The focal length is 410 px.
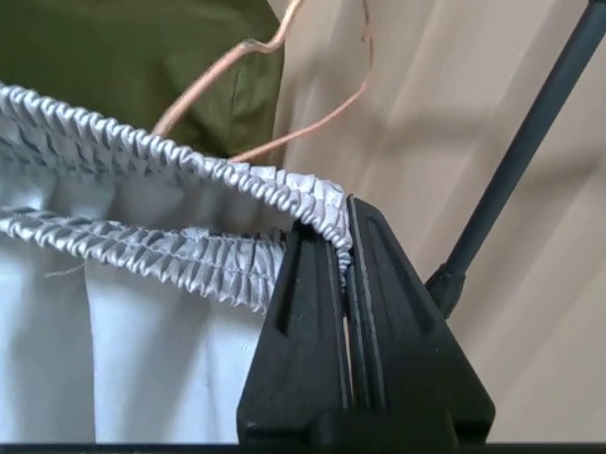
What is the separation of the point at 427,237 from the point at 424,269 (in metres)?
0.063

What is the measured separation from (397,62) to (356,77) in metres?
0.059

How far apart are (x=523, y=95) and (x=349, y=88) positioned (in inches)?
9.33

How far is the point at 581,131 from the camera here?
552 millimetres

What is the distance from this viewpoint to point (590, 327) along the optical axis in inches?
26.46

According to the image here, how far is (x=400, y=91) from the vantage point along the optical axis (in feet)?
1.891

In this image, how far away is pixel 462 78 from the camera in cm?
55.4

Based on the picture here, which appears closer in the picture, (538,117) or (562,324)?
(538,117)

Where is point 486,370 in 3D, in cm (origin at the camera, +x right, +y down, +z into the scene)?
(34.9, 27.2, 76.0)

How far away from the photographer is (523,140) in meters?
0.302

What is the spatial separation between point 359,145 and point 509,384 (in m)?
0.539

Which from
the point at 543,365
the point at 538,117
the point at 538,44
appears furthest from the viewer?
the point at 543,365

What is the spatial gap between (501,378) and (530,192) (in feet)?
1.235

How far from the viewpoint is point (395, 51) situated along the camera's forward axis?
0.555 metres

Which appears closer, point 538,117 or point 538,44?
point 538,117

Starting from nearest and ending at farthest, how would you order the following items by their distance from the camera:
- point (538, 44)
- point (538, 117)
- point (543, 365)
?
point (538, 117)
point (538, 44)
point (543, 365)

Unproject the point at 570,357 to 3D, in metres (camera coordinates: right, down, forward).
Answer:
(0.475, 0.232, 0.706)

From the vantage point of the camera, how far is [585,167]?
0.570m

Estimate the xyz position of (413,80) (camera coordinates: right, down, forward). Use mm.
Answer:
(156, -206, 567)

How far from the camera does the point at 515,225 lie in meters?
0.627

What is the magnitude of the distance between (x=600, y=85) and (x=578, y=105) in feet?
0.108

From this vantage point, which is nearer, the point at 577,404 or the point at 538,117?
the point at 538,117

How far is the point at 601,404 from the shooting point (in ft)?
2.434
